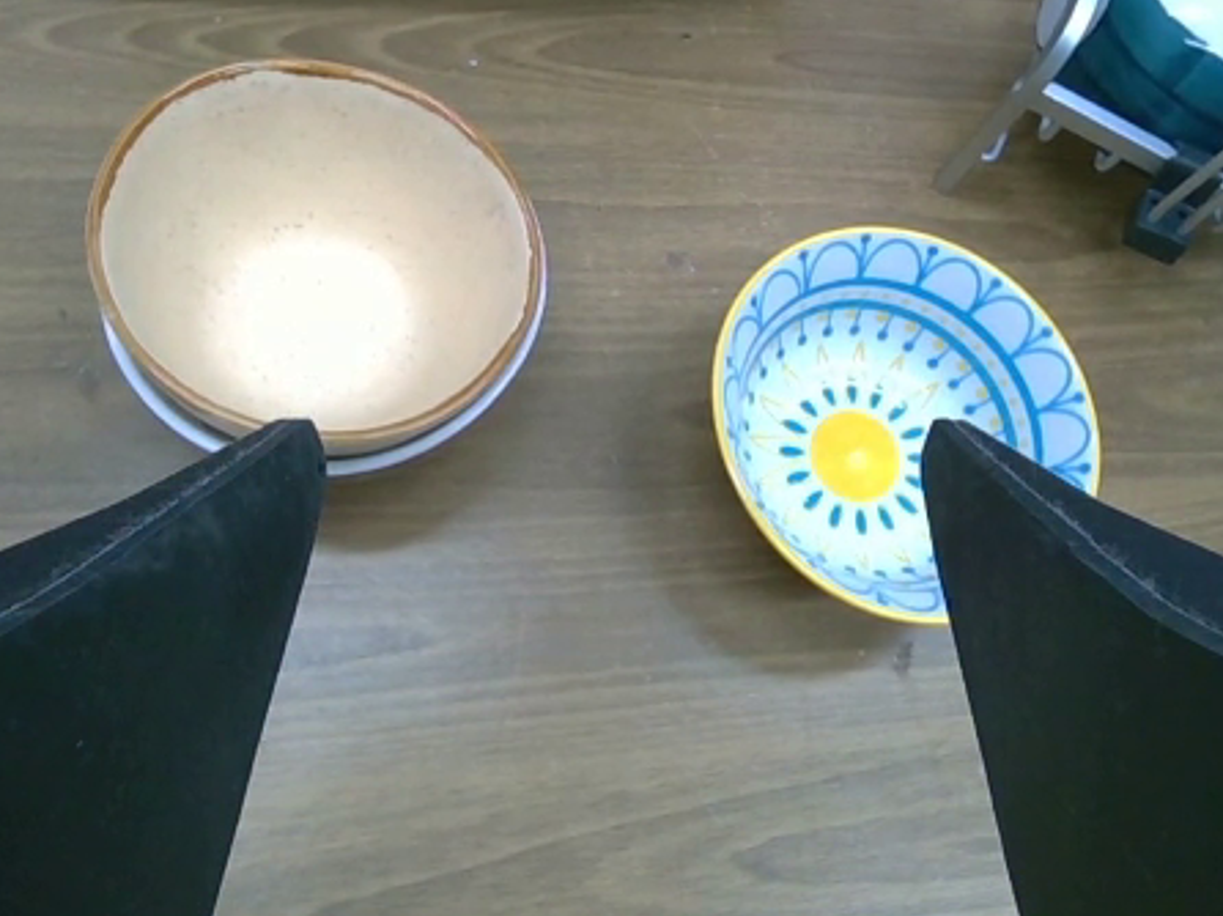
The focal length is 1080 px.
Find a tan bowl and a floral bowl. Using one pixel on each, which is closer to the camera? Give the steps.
Tan bowl: pixel (313, 250), depth ≈ 32.3 cm
Floral bowl: pixel (873, 333), depth ≈ 36.3 cm
Compare the depths: 32.3 < 36.3
Answer: tan bowl
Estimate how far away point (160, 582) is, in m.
0.103
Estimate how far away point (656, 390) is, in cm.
36.1
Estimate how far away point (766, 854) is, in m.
0.310
